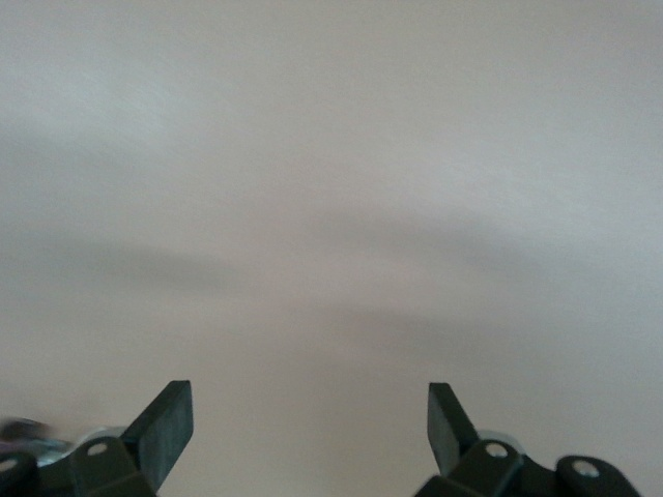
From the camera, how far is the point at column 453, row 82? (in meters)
0.328 metres
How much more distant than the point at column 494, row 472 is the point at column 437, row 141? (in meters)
0.241 metres
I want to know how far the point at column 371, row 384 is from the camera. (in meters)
0.375 metres
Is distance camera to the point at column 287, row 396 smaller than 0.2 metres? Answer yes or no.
No
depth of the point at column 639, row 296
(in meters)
0.384 metres
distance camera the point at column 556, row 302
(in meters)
0.377 metres
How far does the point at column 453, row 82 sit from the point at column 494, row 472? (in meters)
0.307 metres
